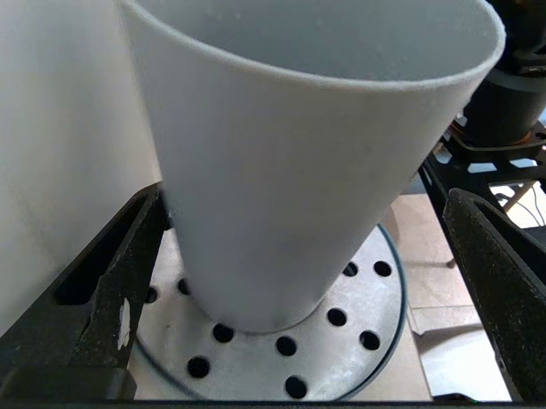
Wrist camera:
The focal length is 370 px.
Am I right that pixel (206, 149) is closer to the camera than pixel (507, 226), or not? (yes/no)
Yes

Looking at this photo, is pixel (261, 150) or pixel (215, 224) farther from where the picture was taken? Use a full sentence.
When pixel (261, 150) and pixel (215, 224) are compared by camera distance, the farther is pixel (215, 224).

Estimate the distance from the camera to pixel (246, 184). (in inches) Tell me briefly.
The scene depth at pixel (246, 184) is 2.9 inches.

What distance is pixel (348, 188) from the camera at? (in inches) Use a full sentence.
In this image, the depth of pixel (348, 188) is roughly 2.9 inches.

